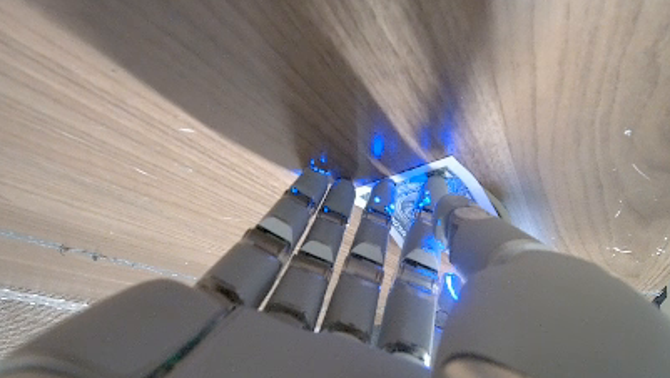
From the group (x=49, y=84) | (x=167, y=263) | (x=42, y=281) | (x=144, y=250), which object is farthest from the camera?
(x=42, y=281)

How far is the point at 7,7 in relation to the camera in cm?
11.9

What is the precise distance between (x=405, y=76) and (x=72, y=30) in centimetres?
9.9

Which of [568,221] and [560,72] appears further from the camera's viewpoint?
[568,221]

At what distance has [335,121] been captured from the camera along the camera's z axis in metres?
0.150

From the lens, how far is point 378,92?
0.440ft

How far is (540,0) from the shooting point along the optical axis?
99 mm

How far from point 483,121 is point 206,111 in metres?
0.105

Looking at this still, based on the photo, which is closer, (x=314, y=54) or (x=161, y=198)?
(x=314, y=54)

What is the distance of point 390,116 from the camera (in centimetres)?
14.4

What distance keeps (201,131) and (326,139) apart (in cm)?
5.1

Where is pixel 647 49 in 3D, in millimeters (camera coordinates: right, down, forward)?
(92, -38, 108)

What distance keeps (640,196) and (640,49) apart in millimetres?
112

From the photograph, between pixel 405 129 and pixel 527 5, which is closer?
pixel 527 5

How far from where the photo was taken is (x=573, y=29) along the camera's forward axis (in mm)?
105

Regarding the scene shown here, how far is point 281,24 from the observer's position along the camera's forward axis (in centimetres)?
11.4

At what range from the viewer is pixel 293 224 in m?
0.127

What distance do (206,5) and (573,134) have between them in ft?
0.443

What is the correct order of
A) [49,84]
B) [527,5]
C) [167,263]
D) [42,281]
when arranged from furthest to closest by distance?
[42,281], [167,263], [49,84], [527,5]

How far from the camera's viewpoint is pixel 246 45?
12.2 cm

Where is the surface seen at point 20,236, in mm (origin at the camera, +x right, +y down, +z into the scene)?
(-236, 36, 309)

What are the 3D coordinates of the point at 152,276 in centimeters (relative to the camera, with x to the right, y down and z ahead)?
(-18.8, 8.7, 40.4)

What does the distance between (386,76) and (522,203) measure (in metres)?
0.121
